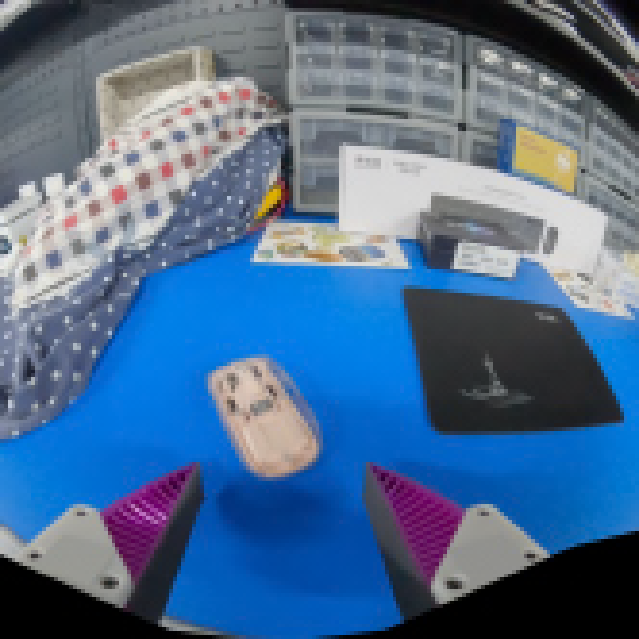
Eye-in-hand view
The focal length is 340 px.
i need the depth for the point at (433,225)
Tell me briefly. It's 44.8 centimeters away.
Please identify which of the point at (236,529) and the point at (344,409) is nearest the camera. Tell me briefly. It looks like the point at (236,529) is nearer.
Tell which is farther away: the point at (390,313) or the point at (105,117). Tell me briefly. The point at (105,117) is more distant.
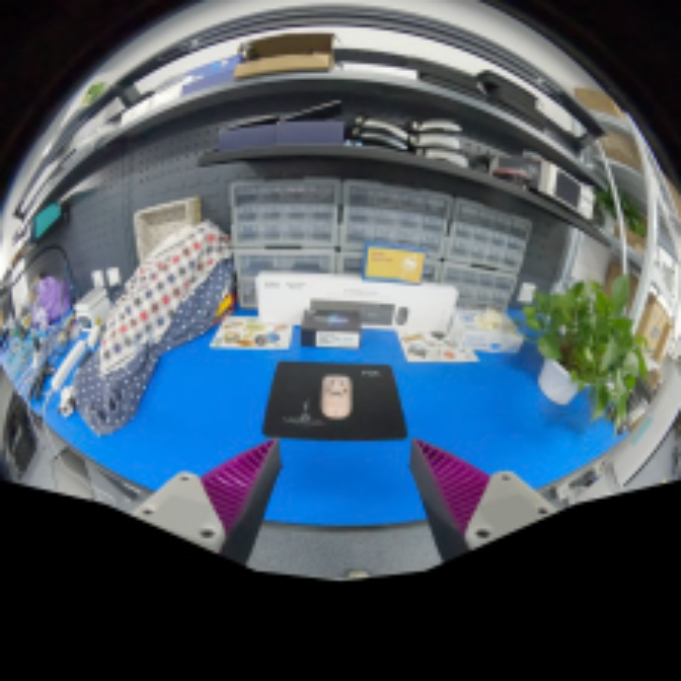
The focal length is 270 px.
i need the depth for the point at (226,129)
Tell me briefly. It's 43.1 centimeters away.
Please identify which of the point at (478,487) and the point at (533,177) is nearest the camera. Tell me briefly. It looks like the point at (478,487) is nearer.
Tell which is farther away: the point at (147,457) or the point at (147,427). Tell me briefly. The point at (147,427) is more distant.
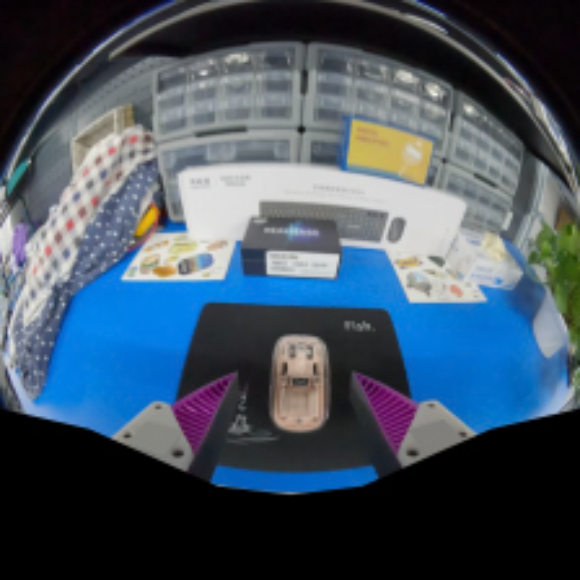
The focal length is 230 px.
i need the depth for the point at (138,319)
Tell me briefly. It's 27.7 centimeters away.
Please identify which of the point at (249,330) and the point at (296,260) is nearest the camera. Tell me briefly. It looks like the point at (249,330) is nearer.
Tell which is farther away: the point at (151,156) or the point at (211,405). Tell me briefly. The point at (151,156) is more distant.
